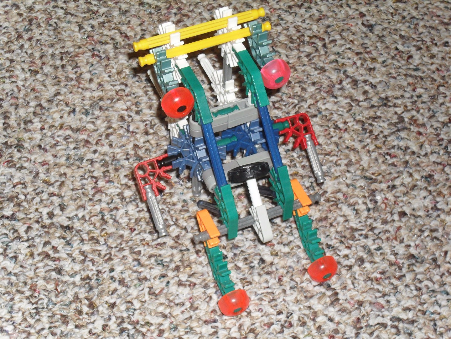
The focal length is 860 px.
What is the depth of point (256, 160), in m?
0.485
